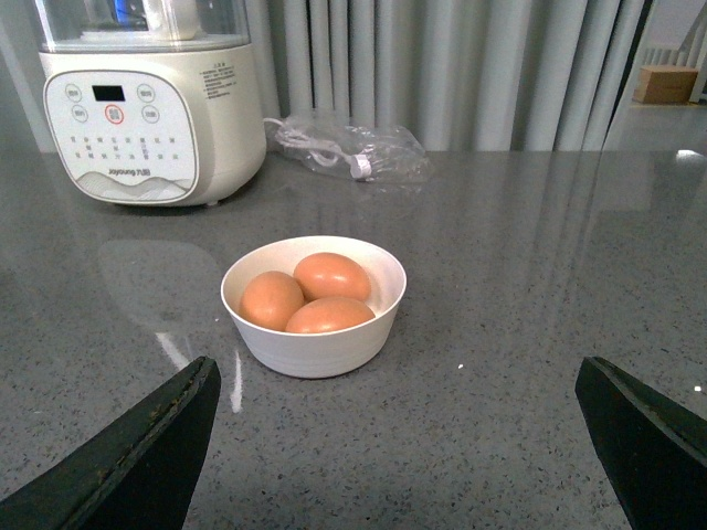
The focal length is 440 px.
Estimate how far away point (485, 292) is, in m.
0.356
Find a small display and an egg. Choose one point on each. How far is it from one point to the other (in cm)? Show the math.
Small display: at (106, 93), depth: about 41.5 cm
Egg: at (325, 275), depth: about 30.8 cm
Gap across the image: about 27.7 cm
Depth gap = 41.5 - 30.8 = 10.7 cm
Total distance = sqrt(gap across the image^2 + depth gap^2) = sqrt(27.7^2 + 10.7^2) = 29.7 cm
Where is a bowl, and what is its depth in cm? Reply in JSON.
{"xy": [315, 356], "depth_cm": 25.0}
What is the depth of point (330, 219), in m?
0.486
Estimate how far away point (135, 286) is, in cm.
37.0
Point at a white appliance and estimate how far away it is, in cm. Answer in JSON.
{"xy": [152, 104], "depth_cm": 41.8}
